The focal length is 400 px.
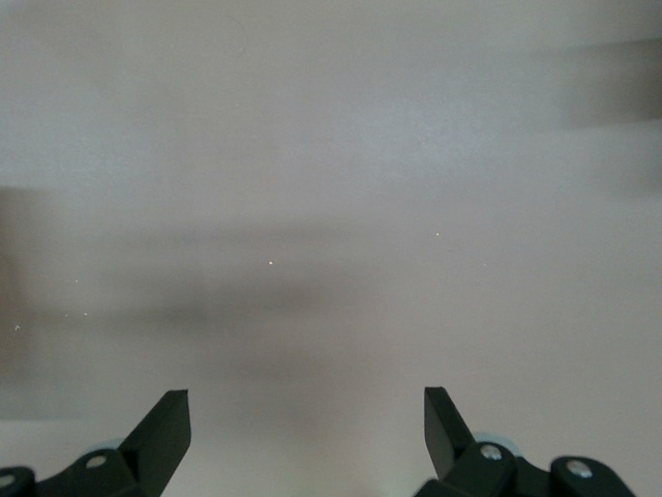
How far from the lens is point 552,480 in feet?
0.32

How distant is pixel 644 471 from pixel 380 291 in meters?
0.50

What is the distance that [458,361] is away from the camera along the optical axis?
0.61m

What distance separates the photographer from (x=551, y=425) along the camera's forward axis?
0.62 meters

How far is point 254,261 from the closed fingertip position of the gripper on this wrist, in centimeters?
45.0

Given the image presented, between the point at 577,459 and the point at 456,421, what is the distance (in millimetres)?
32

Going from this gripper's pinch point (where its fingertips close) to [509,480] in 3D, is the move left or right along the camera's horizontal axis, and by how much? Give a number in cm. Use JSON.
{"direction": "right", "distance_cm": 5.3}

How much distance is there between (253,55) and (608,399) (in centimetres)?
72.2

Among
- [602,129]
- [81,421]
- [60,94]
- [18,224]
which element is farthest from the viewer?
[81,421]

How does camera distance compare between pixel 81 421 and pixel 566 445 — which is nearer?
pixel 566 445

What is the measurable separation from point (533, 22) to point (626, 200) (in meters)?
0.27

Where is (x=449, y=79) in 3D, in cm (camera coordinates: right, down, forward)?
(15.4, -22.7, 53.0)

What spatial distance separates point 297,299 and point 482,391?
0.32 meters

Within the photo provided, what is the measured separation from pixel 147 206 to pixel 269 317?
0.25 m

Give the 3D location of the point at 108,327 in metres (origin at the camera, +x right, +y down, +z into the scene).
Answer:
(-0.363, 0.125, 0.639)

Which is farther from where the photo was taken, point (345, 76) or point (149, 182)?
point (149, 182)

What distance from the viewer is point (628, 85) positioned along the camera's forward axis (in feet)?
1.69

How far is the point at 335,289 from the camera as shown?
59.9cm

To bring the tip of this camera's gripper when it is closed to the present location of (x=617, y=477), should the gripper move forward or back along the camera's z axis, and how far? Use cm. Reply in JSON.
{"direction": "back", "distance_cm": 7.0}

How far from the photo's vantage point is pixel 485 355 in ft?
1.98

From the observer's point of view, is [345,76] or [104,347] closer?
[345,76]

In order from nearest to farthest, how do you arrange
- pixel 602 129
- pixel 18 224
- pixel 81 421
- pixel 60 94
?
pixel 602 129 < pixel 60 94 < pixel 18 224 < pixel 81 421

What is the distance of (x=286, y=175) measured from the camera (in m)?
0.57

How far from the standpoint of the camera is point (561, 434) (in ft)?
2.03

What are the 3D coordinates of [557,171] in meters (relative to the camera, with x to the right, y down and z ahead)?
(0.305, -0.107, 0.542)

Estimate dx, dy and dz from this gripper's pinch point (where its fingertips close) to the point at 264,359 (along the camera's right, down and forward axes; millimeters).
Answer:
(-98, 113, 466)

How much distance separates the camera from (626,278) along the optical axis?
0.56m
